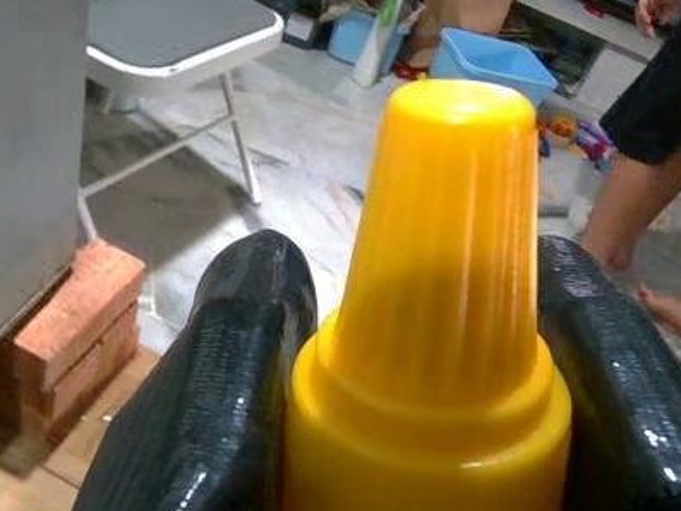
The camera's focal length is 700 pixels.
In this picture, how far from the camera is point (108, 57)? 87.8 cm
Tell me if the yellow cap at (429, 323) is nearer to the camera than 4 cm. No
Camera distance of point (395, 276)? 6.3 cm
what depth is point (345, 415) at 6.6 cm
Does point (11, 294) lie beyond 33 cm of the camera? Yes
